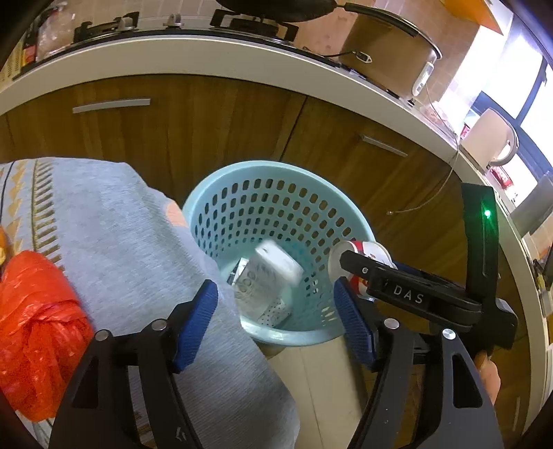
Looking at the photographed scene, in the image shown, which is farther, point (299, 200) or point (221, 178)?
point (299, 200)

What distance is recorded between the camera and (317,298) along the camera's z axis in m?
0.37

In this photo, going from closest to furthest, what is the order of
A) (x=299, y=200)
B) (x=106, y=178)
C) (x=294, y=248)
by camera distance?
(x=106, y=178)
(x=299, y=200)
(x=294, y=248)

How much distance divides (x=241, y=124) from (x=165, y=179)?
0.578 ft

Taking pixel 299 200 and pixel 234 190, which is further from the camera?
pixel 299 200

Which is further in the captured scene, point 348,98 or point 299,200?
point 299,200

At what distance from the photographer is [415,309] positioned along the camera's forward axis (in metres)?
0.11

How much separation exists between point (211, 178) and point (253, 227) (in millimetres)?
170

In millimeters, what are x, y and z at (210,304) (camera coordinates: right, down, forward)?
(-35, 40, 104)

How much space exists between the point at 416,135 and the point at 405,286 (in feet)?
1.24

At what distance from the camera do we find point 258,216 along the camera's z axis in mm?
404

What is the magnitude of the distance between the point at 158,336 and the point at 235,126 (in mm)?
309

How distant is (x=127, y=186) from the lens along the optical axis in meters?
0.16

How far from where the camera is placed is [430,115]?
1.889 feet

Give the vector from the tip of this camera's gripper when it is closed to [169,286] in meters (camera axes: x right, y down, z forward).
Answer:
(-0.073, 0.005, -0.003)

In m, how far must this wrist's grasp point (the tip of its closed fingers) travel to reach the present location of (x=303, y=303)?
0.31

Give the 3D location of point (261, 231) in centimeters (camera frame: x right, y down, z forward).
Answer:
(-3.2, 0.6, 44.2)

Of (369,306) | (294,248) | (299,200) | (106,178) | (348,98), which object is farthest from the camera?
(294,248)

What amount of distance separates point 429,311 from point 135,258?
201mm

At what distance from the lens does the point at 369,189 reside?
0.49 meters

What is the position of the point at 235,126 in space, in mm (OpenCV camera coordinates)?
(-64, -160, 299)

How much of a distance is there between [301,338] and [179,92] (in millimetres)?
337

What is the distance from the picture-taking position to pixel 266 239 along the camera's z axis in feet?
1.50

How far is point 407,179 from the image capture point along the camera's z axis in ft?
1.55

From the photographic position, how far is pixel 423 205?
0.51 metres

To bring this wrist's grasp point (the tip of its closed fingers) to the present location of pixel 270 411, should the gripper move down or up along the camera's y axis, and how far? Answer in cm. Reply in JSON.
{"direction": "down", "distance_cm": 9.2}

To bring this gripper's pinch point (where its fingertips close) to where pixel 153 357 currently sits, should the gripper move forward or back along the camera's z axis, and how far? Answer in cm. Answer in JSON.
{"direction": "back", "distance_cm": 7.6}
